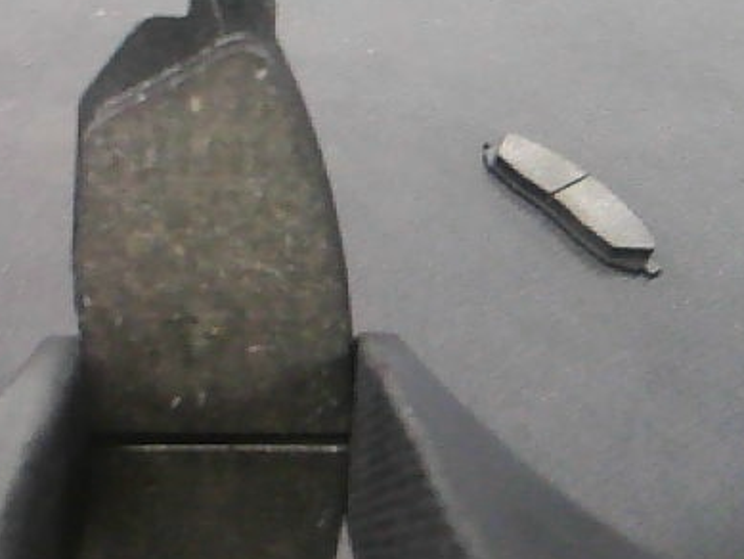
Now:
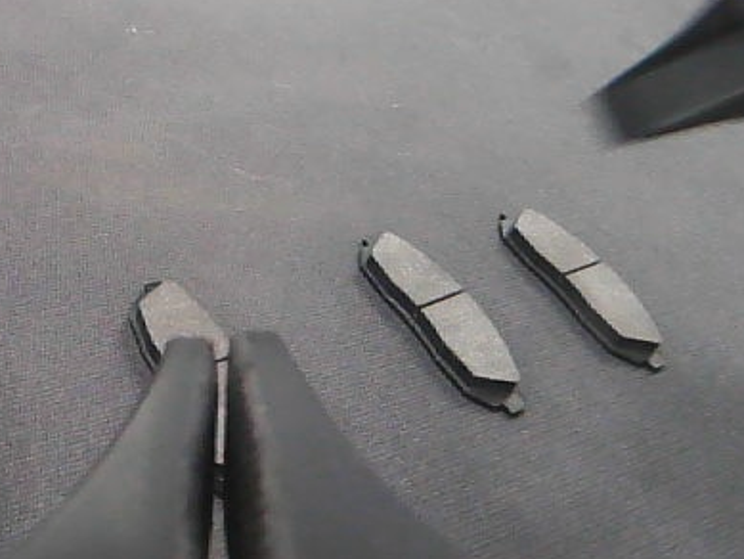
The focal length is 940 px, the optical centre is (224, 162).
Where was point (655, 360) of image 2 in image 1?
[651, 266]
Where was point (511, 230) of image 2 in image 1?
[495, 158]
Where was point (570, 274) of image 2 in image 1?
[558, 193]
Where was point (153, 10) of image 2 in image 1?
out of view
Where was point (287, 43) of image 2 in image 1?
hidden
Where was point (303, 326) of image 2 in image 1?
hidden
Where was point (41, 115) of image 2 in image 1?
[15, 111]
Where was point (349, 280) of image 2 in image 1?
hidden
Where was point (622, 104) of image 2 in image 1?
moved
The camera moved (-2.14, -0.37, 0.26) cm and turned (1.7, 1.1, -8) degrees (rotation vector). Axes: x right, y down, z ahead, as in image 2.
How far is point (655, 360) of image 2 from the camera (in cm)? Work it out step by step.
Match in image 1: (651, 266)
Lens distortion: small
With the camera's turn undone = (651, 266) rotated by (-1.7, -1.1, 8) degrees = (611, 350)
Parallax in x = 611 − 655 = -44 px
Pixels from centre = 611 − 224 = 387 px
Depth = (focal length × move right − pixels from centre × move ahead) / parallax = (940 × (-2.14) − 387 × 0.26) / (-44) = (-2011.6 − 100.62) / (-44) = -2112.22 / (-44) = 48.0 cm
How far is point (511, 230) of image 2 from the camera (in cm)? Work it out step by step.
Match in image 1: (495, 158)
Lens distortion: small
With the camera's turn undone = (495, 158) rotated by (-1.7, -1.1, 8) degrees = (472, 222)
Parallax in x = 472 − 511 = -39 px
Pixels from centre = 472 − 224 = 248 px
Depth = (focal length × move right − pixels from centre × move ahead) / parallax = (940 × (-2.14) − 248 × 0.26) / (-39) = (-2011.6 − 64.48) / (-39) = -2076.08 / (-39) = 53.2 cm
